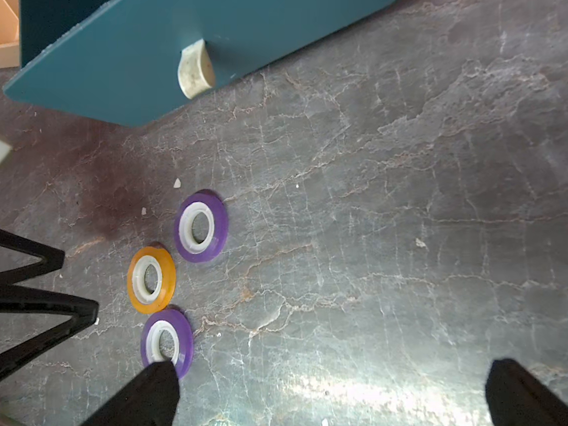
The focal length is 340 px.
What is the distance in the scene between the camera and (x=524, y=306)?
0.166m

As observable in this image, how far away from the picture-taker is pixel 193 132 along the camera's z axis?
1.023 ft

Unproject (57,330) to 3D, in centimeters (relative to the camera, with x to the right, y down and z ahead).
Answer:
(-14.6, 7.1, 24.6)

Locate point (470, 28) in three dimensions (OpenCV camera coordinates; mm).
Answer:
(114, -106, 187)

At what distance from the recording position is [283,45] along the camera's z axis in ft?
0.554

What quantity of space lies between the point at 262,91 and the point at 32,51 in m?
0.142

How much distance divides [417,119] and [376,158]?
35 millimetres

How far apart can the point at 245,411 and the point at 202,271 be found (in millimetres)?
104

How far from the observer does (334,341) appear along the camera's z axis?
8.85 inches

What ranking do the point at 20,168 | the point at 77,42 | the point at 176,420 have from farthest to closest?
the point at 20,168, the point at 176,420, the point at 77,42

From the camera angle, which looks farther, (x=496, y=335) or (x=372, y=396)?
(x=372, y=396)

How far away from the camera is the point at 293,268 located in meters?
0.246

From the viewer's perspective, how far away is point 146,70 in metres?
0.173

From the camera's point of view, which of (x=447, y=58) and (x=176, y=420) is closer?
(x=447, y=58)

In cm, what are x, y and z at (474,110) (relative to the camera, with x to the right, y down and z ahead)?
(11.3, -5.7, 18.4)

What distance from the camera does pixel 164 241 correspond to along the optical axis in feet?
1.055

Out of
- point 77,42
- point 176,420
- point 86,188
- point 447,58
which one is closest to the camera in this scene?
point 77,42

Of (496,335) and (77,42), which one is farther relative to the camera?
(496,335)

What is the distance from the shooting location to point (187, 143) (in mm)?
315

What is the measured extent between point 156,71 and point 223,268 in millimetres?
152

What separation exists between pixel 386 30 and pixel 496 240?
14.6 centimetres

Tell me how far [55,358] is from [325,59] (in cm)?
39.9

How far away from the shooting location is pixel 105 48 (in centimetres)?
15.4
